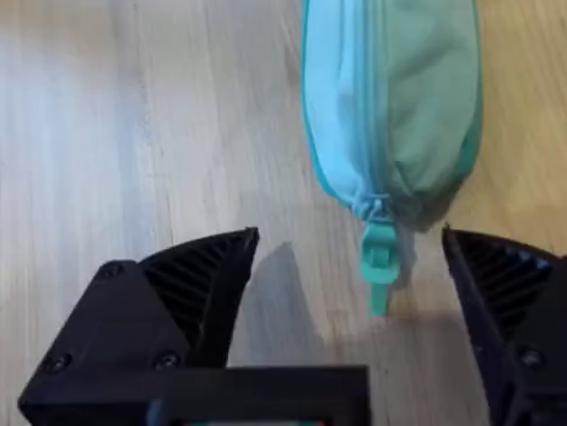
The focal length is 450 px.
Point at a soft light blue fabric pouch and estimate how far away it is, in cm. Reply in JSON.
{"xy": [392, 58], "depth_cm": 15.6}
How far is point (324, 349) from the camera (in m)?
0.229
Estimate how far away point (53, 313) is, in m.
0.267
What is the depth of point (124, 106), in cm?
28.1
